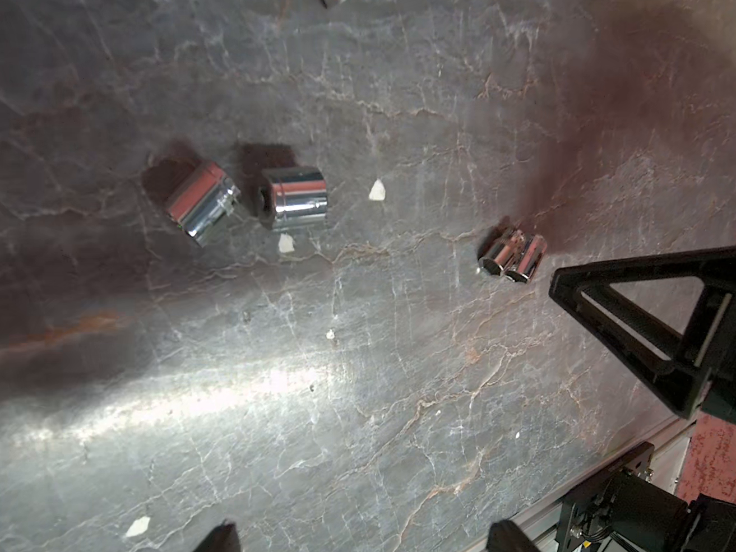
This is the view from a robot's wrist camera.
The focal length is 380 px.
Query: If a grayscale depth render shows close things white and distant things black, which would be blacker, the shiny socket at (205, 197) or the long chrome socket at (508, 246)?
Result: the long chrome socket
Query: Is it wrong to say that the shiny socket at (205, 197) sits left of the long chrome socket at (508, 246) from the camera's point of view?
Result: no
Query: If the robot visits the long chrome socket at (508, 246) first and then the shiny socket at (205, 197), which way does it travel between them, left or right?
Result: left
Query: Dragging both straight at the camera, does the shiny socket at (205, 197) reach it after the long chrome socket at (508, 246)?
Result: no
